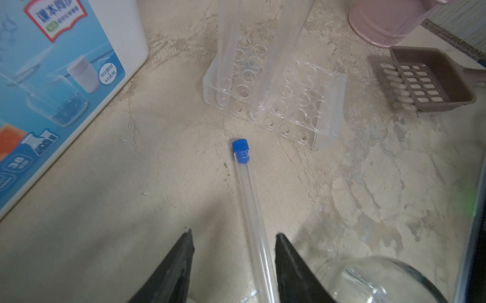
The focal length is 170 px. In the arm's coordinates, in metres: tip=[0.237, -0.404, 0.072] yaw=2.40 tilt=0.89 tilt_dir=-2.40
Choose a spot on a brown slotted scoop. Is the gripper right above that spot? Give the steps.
Brown slotted scoop: pixel (434, 85)
Going straight down, the gripper lands at: (225, 238)
Error right in the image ~ 0.302 m
Error up in the image ~ 0.180 m
Image right, in the arm's axes = (cos(yaw), sin(yaw)) = (cos(2.40), sin(2.40)) = (-0.737, 0.675)
Image up, in the arm's axes = (-sin(yaw), cos(yaw)) = (-0.675, -0.737)
Move = error right * image right + error up * image up = 0.302 * (-0.737, 0.675) + 0.180 * (-0.675, -0.737) = (-0.344, 0.071) m
Target = tip + move = (0.237, -0.404) + (-0.344, 0.071) = (-0.107, -0.333) m
Distance to move = sqrt((-0.344)**2 + 0.071**2) = 0.351 m
Lined up (within 0.02 m)? 0.351 >= 0.02, so no
